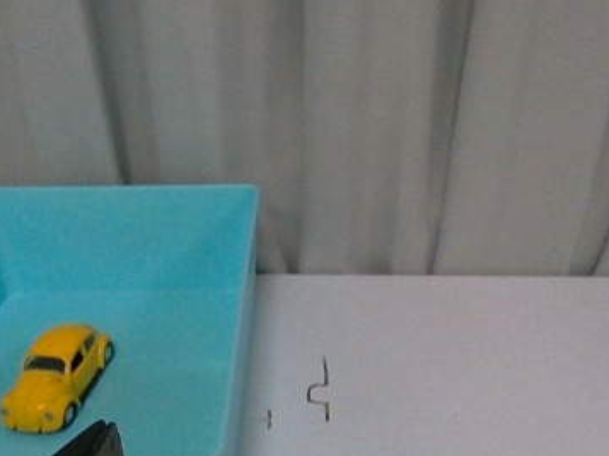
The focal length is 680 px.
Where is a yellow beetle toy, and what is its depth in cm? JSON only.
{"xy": [57, 376], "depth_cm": 44.6}
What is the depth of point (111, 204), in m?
0.548
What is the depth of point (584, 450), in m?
0.462
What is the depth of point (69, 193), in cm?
54.4
